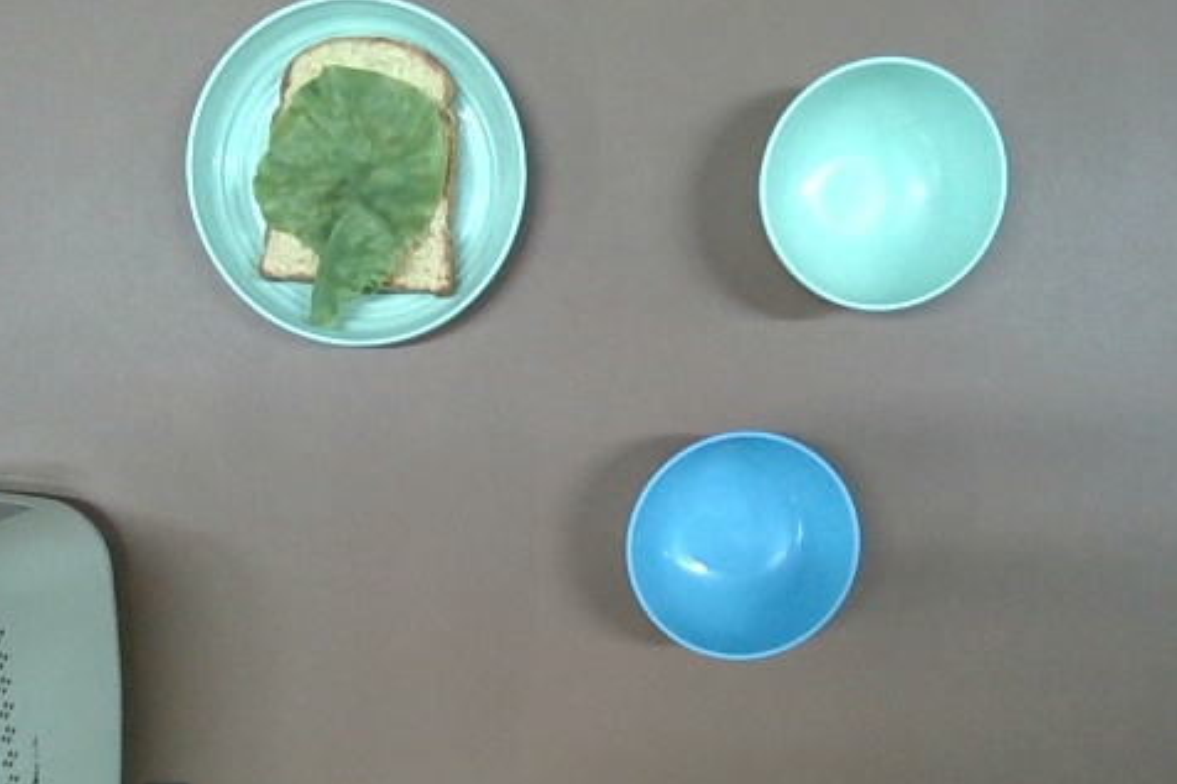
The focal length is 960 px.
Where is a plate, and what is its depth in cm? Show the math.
Pixel: (228, 132)
Endpoints: (189, 169), (525, 169)
Apparent size = 525 − 189 = 336 px
Actual size ≈ 19.9 cm
Distance = focal length × actual size ÷ apparent size = 960 × 19.9 ÷ 336 = 56.9 cm
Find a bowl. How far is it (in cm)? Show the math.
Pixel: (883, 169)
Endpoints: (883, 58), (883, 310)
Apparent size = 310 − 58 = 252 px
Actual size ≈ 13.6 cm
Distance = focal length × actual size ÷ apparent size = 960 × 13.6 ÷ 252 = 51.8 cm
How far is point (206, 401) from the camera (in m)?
0.606
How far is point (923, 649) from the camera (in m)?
0.618
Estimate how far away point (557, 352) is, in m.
0.597
